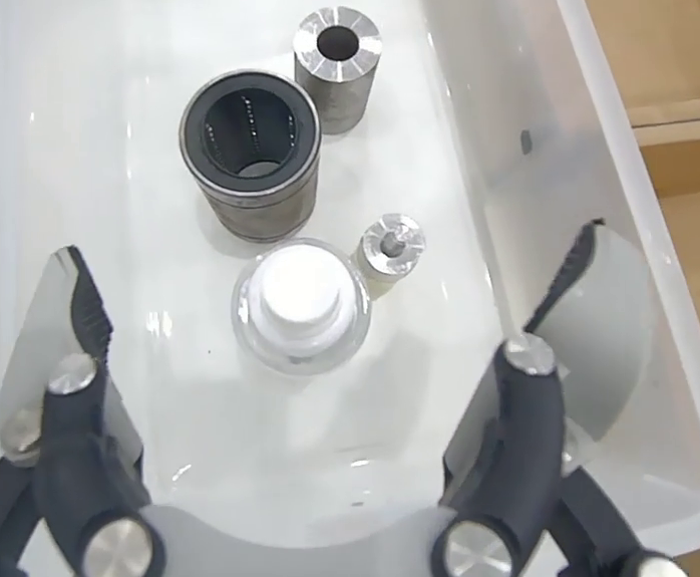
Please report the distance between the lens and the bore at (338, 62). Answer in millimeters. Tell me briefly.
Looking through the camera, the bore at (338, 62) is about 192 mm away.
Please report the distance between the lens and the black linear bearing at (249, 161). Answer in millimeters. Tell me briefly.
Looking through the camera, the black linear bearing at (249, 161) is about 227 mm away.
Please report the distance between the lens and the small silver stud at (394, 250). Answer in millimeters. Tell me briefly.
Looking through the camera, the small silver stud at (394, 250) is about 190 mm away.
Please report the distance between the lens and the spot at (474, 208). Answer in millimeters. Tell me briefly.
Looking through the camera, the spot at (474, 208) is about 241 mm away.
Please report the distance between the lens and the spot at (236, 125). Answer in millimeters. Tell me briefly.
Looking through the camera, the spot at (236, 125) is about 190 mm away.
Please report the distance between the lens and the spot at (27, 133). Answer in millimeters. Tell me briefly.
Looking through the camera, the spot at (27, 133) is about 147 mm away.
